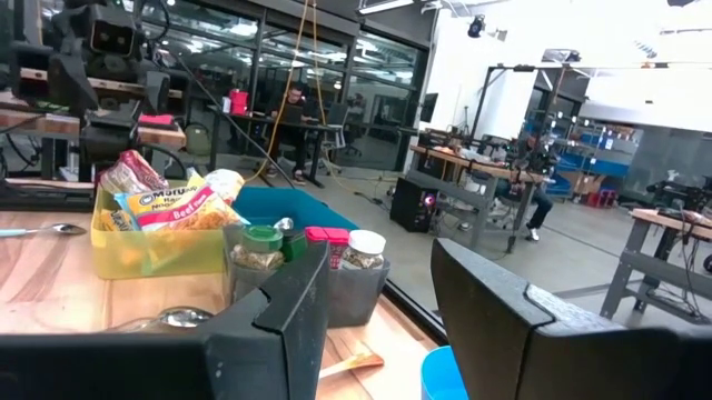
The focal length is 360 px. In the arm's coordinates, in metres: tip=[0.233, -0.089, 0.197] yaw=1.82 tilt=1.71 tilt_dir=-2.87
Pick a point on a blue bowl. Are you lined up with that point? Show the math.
Blue bowl: pixel (442, 377)
Spot straight below the gripper: below the image
Error right in the image ≈ 0.106 m
Error up in the image ≈ 0.199 m
Image right, in the arm's axes = (cos(yaw), sin(yaw)) = (cos(1.82), sin(1.82)) = (-0.247, 0.969)
Image up, in the arm's axes = (-sin(yaw), cos(yaw)) = (-0.969, -0.247)
Move = error right · image right + error up · image up = 0.106 · (-0.247, 0.969) + 0.199 · (-0.969, -0.247) = (-0.219, 0.054) m
New position = tip + move = (0.233, -0.089) + (-0.219, 0.054) = (0.014, -0.035) m
Distance to move = √((-0.219)² + 0.054²) = 0.226 m
Lined up (within 0.02 m)? 0.226 ≥ 0.02, so no
